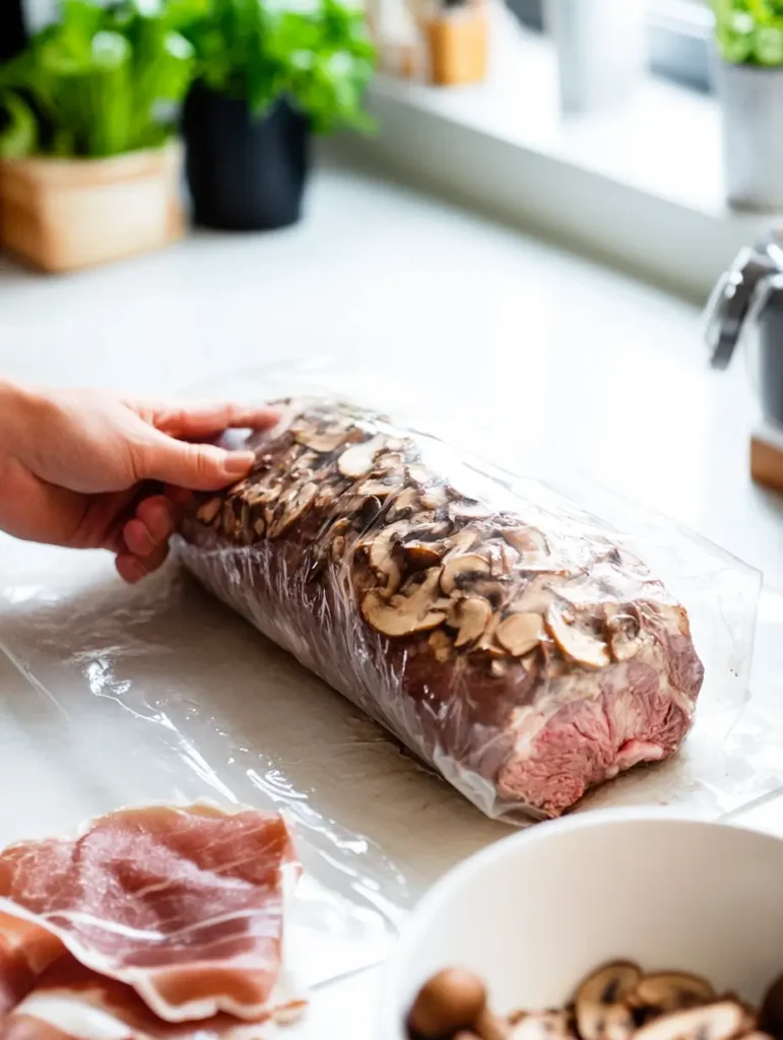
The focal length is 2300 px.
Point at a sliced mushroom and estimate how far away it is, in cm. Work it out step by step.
Location: (671, 992)
Edges: (633, 995), (713, 989)
Size in the image = √((713 − 633)² + (995 − 989)²) = 80 px
Actual size ≈ 3.4 cm
Depth = focal length × actual size ÷ size in the image = 2300 × 3.4 ÷ 80 = 97.8 cm
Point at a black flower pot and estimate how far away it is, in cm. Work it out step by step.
Location: (245, 163)
Edges: (198, 83), (281, 226)
Size in the image = √((281 − 198)² + (226 − 83)²) = 165 px
Actual size ≈ 13.1 cm
Depth = focal length × actual size ÷ size in the image = 2300 × 13.1 ÷ 165 = 182.6 cm
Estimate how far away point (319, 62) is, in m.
1.759
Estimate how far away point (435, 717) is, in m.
1.112
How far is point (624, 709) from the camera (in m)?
1.109
